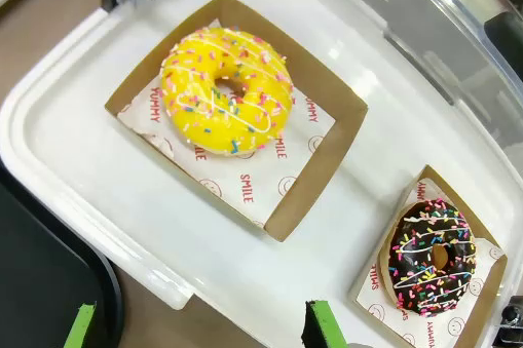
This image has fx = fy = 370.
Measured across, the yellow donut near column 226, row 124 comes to 87mm.
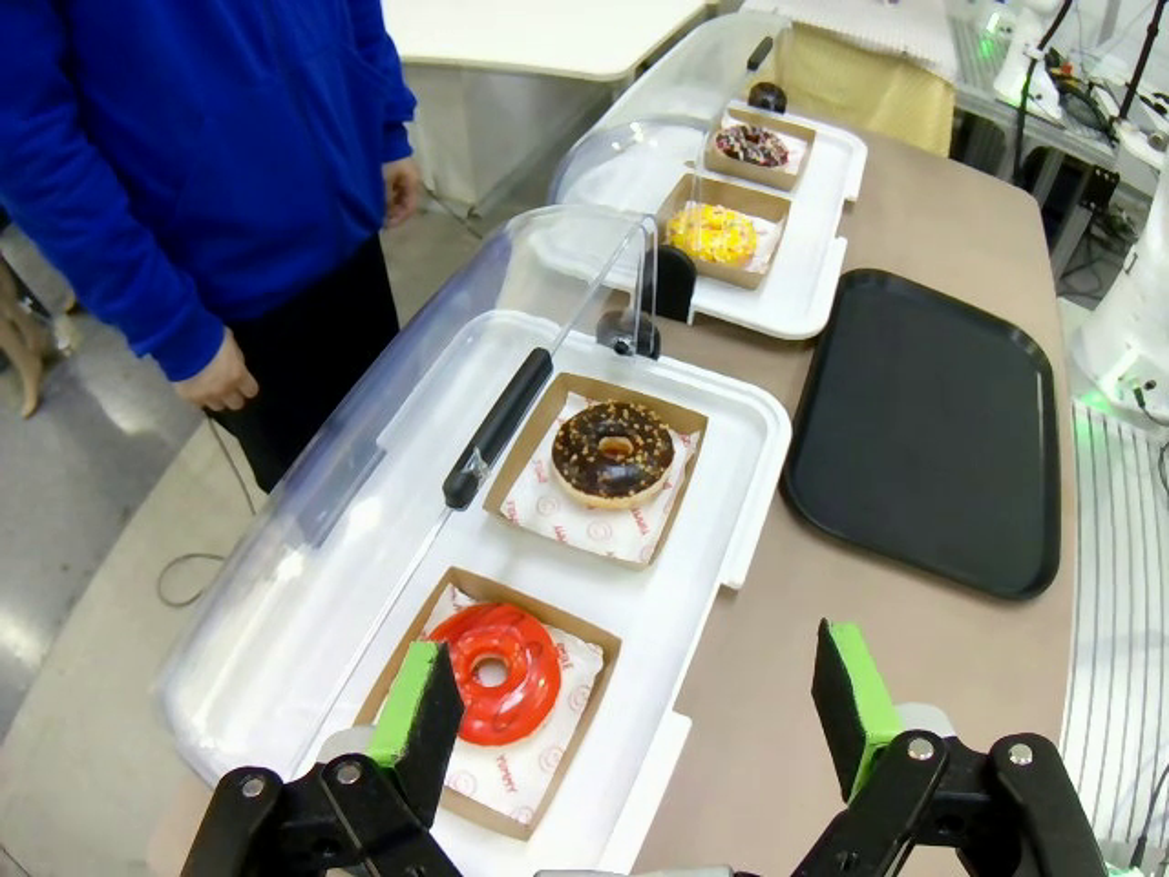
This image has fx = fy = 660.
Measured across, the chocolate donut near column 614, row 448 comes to 92mm.
